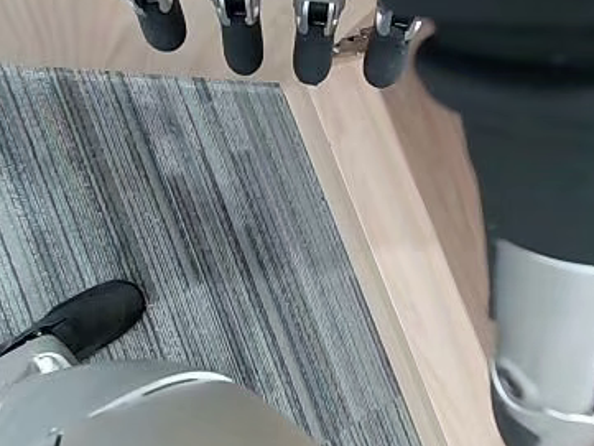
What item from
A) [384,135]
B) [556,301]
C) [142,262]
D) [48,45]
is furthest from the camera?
[384,135]

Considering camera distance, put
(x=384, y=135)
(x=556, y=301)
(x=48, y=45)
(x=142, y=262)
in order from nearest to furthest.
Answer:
(x=556, y=301) < (x=48, y=45) < (x=142, y=262) < (x=384, y=135)

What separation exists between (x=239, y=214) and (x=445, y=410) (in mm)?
365

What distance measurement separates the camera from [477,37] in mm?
61

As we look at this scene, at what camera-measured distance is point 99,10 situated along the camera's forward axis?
17.88 inches

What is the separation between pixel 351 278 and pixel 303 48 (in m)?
0.581

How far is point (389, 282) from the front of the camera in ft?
2.217

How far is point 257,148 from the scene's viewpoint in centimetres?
69.6

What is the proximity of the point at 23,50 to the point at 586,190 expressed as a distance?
57.0cm

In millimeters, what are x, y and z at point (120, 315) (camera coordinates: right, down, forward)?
(-195, 101, 567)

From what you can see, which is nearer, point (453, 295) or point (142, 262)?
point (142, 262)

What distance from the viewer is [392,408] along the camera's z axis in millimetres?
732

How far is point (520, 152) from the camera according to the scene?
0.208ft

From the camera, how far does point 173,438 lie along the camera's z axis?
151mm

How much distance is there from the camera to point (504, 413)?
0.091 m

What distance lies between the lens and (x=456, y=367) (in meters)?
0.695

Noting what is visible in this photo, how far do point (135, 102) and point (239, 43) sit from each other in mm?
507

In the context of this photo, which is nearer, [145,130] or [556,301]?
[556,301]

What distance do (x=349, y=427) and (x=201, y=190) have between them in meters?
0.371

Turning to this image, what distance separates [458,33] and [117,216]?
591 millimetres

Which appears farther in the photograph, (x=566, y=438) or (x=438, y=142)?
(x=438, y=142)

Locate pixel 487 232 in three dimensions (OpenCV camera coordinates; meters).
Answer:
(0.029, 0.001, 0.079)

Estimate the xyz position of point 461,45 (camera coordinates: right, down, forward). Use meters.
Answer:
(0.020, -0.022, 0.064)
